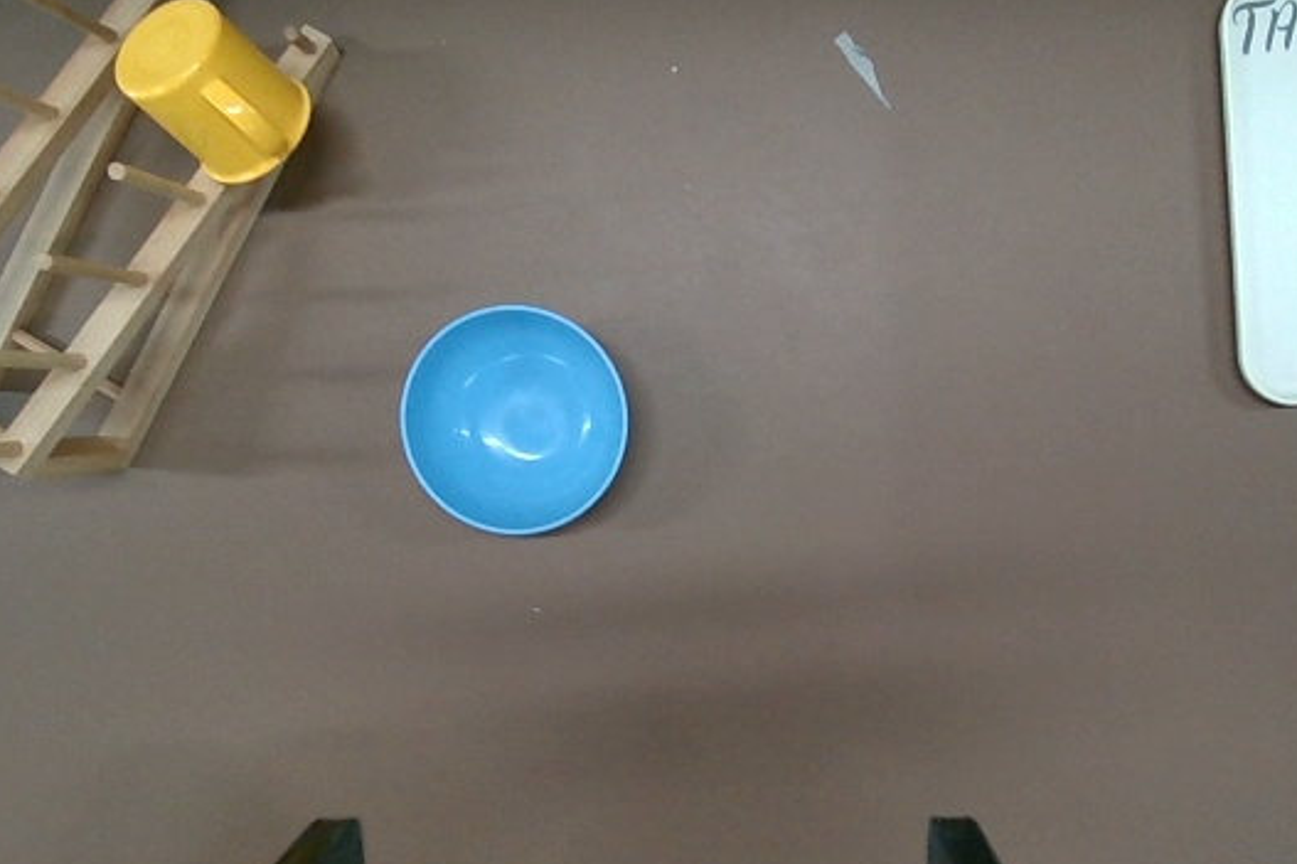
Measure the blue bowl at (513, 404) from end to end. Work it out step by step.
True size ≈ 13.9 cm
Opposite edges: (514, 306), (514, 535)
Size in pixels = 535 - 306 = 229 px
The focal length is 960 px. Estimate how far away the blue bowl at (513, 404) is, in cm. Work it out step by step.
Depth = focal length · true size / size in pixels = 960 · 13.9 / 229 = 58.3 cm
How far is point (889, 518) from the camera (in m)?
0.606
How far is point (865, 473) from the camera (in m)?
0.604
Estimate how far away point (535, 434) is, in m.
0.601
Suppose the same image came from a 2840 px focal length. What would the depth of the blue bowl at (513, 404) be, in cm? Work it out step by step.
Depth = focal length · true size / size in pixels = 2840 · 13.9 / 229 = 172.4 cm
